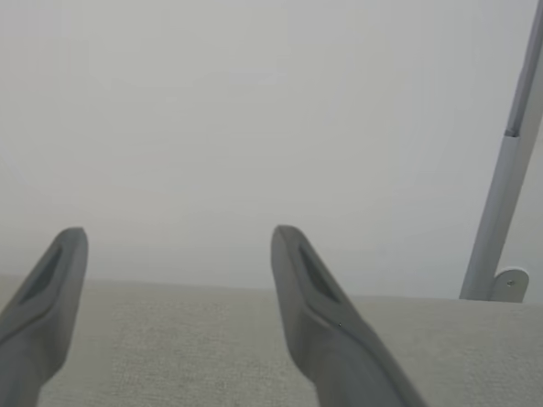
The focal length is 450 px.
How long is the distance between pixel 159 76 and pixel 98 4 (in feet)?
0.33

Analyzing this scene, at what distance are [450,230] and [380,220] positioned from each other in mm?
82

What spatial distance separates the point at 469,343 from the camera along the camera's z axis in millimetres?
405

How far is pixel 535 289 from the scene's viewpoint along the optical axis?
0.71m

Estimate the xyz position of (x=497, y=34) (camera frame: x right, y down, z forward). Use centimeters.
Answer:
(22.2, -17.0, 49.3)

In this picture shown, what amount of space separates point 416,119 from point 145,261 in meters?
0.36

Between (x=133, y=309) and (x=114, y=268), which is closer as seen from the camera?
(x=133, y=309)

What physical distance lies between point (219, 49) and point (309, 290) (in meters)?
0.43

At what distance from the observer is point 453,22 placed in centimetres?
48.4

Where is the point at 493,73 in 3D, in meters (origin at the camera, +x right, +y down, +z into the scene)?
(0.223, -0.135, 0.512)

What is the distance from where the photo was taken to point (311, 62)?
0.49 metres

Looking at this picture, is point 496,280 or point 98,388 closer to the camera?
point 98,388

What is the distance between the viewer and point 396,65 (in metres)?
0.50

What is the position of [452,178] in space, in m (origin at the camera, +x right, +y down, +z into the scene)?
(0.199, -0.030, 0.566)

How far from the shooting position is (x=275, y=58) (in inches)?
19.06

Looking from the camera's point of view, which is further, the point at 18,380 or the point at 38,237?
the point at 38,237

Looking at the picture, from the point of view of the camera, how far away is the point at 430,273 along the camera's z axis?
62.4cm

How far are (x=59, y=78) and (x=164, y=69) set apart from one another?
0.400 ft

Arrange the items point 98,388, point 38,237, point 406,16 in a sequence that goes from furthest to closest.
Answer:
point 38,237 > point 406,16 > point 98,388

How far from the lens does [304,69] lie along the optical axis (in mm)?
492

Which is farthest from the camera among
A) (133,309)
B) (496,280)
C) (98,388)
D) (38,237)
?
(496,280)

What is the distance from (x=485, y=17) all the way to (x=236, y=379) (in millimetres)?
415

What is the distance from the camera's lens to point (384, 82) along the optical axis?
507mm
